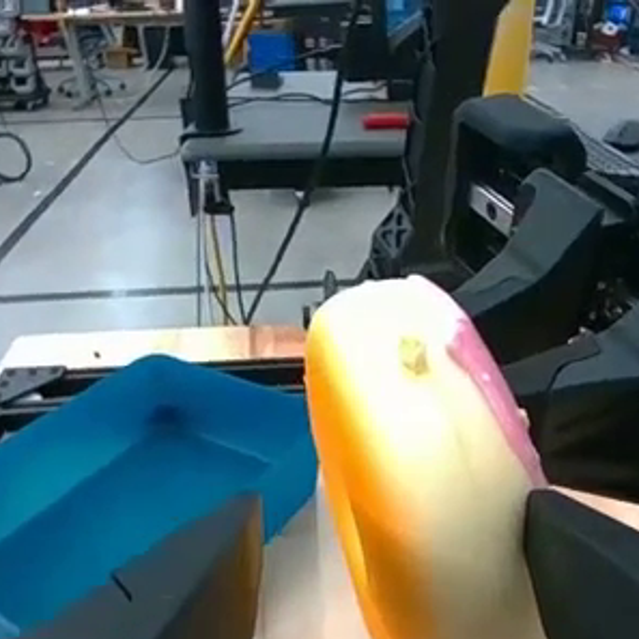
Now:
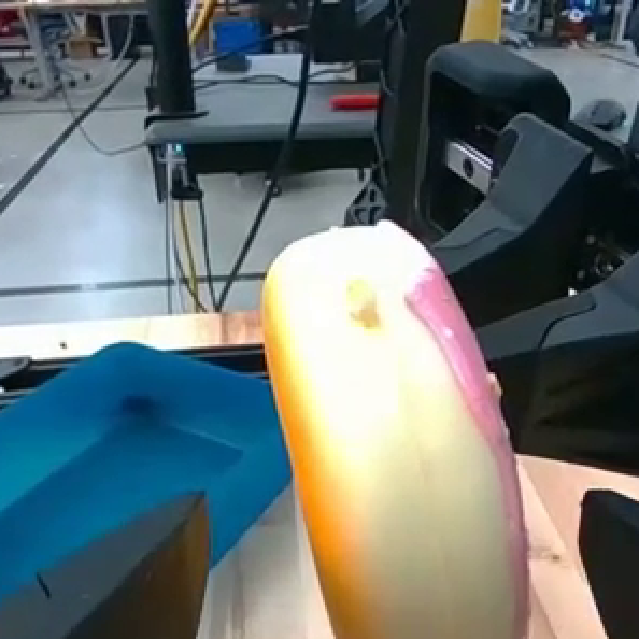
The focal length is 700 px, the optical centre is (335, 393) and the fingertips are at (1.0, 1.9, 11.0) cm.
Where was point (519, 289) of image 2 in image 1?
[534, 327]
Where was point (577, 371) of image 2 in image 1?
[582, 410]
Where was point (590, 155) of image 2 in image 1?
[601, 211]
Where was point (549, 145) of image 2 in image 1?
[564, 200]
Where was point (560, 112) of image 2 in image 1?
[577, 165]
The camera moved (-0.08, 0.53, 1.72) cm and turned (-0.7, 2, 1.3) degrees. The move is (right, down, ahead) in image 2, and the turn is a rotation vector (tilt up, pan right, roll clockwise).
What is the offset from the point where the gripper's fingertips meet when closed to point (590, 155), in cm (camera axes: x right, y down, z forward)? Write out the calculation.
Same point in image 1: (601, 211)
Lens distortion: small
With the camera's turn undone = (601, 211) rotated by (0.7, -2, -1.3) degrees = (570, 198)
Parallax in y = 198 - 155 = 43 px
Pixels from centre = 198 - 393 = -195 px
Depth = (focal length * move down - pixels from centre * move ahead) / parallax = (700 * 0.53 - (-195) * 1.72) / 43 = (371 - (-335.4)) / 43 = 706.4 / 43 = 16.4 cm
Right of the camera = (x - centre x) * depth / focal length = (590 - 335) * 16.4 / 700 = 6.0 cm
Down from the camera = (y - centre y) * depth / focal length = (155 - 393) * 16.4 / 700 = -5.6 cm
Offset = (right, down, depth) - fingertips = (6.0, -5.6, 16.4) - (1.0, 1.9, 11.0) = (5.0, -7.5, 5.4) cm
Is that point where the fingertips would close? no
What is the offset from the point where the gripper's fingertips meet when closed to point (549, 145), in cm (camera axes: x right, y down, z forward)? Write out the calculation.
Same point in image 1: (564, 200)
Lens distortion: small
With the camera's turn undone = (564, 200) rotated by (0.7, -2, -1.3) degrees = (534, 188)
Parallax in y = 188 - 145 = 43 px
Pixels from centre = 188 - 393 = -205 px
Depth = (focal length * move down - pixels from centre * move ahead) / parallax = (700 * 0.53 - (-205) * 1.72) / 43 = (371 - (-352.6)) / 43 = 723.6 / 43 = 16.8 cm
Right of the camera = (x - centre x) * depth / focal length = (549 - 335) * 16.8 / 700 = 5.1 cm
Down from the camera = (y - centre y) * depth / focal length = (145 - 393) * 16.8 / 700 = -6.0 cm
Offset = (right, down, depth) - fingertips = (5.1, -6.0, 16.8) - (1.0, 1.9, 11.0) = (4.1, -7.9, 5.8) cm
Is that point where the fingertips would close? no
